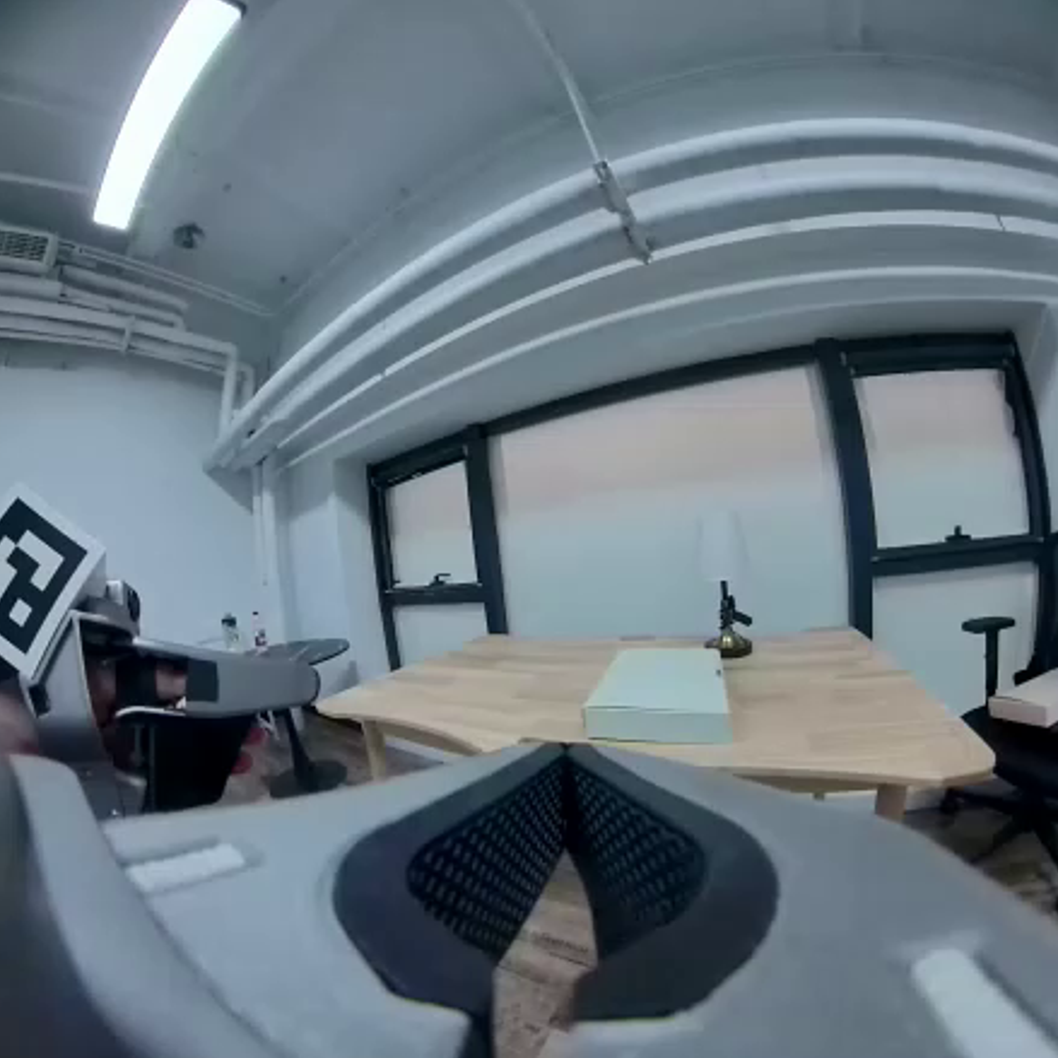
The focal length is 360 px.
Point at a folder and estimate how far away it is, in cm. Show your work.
Location: (659, 695)
Endpoints: (591, 695), (726, 695)
Size in the image = 726 − 591 = 135 px
Actual size ≈ 23.2 cm
Distance from the camera = focal length × actual size / size in the image = 360 × 23.2 / 135 = 61.9 cm
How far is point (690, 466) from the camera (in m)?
1.444
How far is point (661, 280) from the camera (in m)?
1.054
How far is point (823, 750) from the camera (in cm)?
43.8
